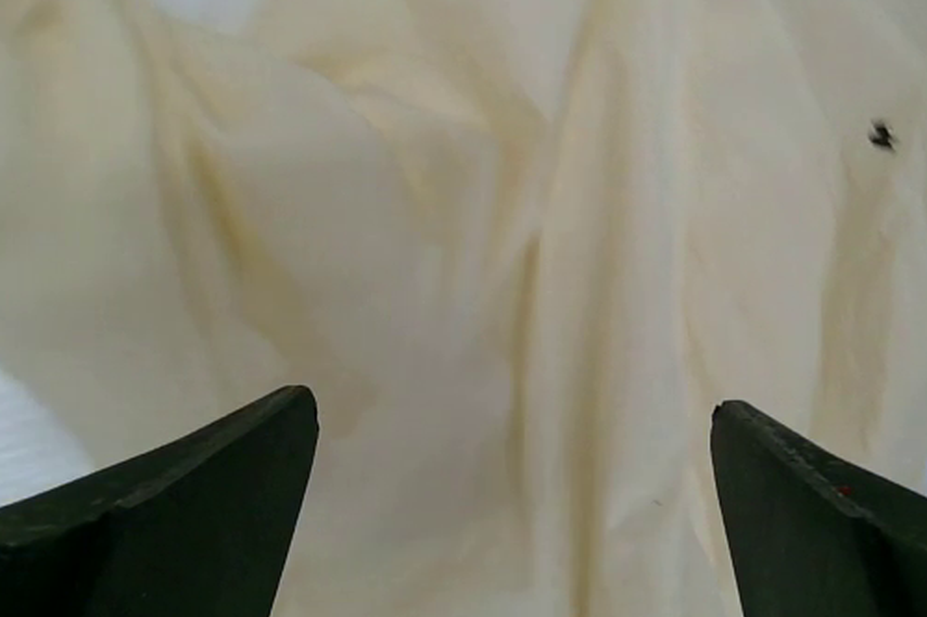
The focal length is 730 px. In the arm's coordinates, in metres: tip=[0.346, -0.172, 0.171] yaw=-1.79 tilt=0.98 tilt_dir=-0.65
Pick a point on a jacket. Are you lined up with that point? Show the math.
Jacket: pixel (596, 210)
Where the gripper would land, going straight down: (326, 361)
Error right in the image ≈ 0.130 m
Error up in the image ≈ 0.066 m
Image right, in the arm's axes = (cos(yaw), sin(yaw)) = (cos(-1.79), sin(-1.79)) = (-0.217, -0.976)
Image up, in the arm's axes = (-sin(yaw), cos(yaw)) = (0.976, -0.217)
Move = error right × image right + error up × image up = 0.130 × (-0.217, -0.976) + 0.066 × (0.976, -0.217) = (0.036, -0.141) m
New position = tip + move = (0.346, -0.172) + (0.036, -0.141) = (0.382, -0.313) m
Distance to move = √(0.036² + (-0.141)²) = 0.146 m
Lined up (within 0.02 m)? 0.146 ≥ 0.02, so no
